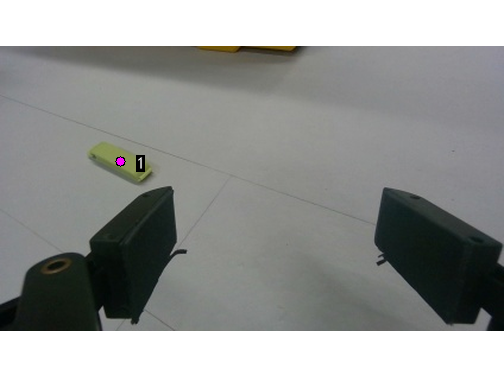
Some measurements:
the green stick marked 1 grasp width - 17 mm
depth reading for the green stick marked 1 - 184 mm
